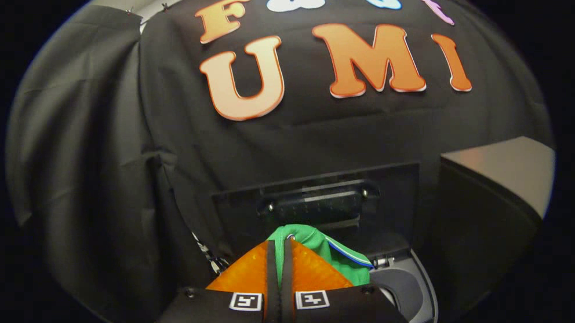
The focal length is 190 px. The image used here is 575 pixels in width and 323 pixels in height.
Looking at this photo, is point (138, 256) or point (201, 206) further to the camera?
point (201, 206)

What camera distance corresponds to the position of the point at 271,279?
0.258ft

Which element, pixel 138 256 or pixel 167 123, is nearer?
pixel 138 256

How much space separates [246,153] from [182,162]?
0.264 metres

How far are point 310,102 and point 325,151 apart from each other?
174 mm

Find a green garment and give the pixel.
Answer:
(335,253)

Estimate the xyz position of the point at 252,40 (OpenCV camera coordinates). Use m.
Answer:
(-0.107, -0.449, 0.469)

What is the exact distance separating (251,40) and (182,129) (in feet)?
1.435

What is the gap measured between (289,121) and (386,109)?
0.994 feet

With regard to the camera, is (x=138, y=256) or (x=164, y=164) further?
(x=164, y=164)

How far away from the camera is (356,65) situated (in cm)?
45.3

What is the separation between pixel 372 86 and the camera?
1.543ft

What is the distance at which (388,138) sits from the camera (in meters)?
0.510

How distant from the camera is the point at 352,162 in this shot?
0.548 metres

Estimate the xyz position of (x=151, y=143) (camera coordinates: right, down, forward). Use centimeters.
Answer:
(-49.6, -7.4, 54.8)

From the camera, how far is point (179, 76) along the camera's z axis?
0.535 metres

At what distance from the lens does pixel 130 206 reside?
432mm

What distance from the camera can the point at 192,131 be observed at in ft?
1.976
